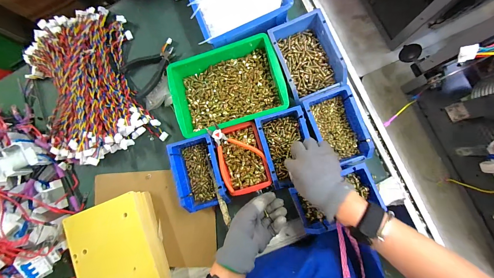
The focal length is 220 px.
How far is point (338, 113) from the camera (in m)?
0.434
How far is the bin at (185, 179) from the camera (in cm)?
49.0
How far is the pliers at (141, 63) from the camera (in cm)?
55.7
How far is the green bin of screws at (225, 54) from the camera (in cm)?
50.8
